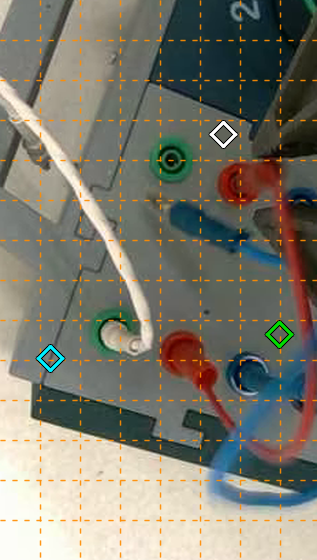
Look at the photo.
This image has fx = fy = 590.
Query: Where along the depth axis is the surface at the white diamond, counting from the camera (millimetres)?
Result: 189
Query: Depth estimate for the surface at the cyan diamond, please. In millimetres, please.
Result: 182
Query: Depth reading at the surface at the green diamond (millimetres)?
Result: 196
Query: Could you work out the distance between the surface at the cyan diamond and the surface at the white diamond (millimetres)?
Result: 89
